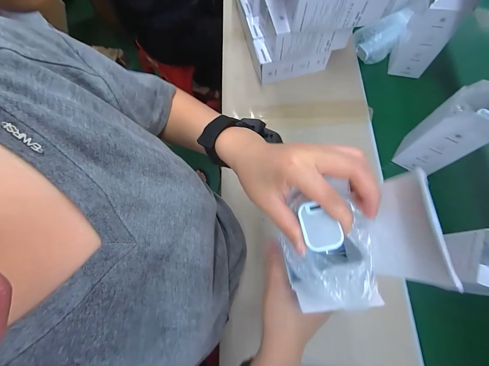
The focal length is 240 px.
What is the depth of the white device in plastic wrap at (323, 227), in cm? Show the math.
Edge pixels: (313, 201), (327, 253)
True size ≈ 4.2 cm
Size in pixels = √((327 − 313)² + (253 − 201)²) = 54 px
Distance from the camera = focal length × true size / size in pixels = 240 × 4.2 / 54 = 18.7 cm
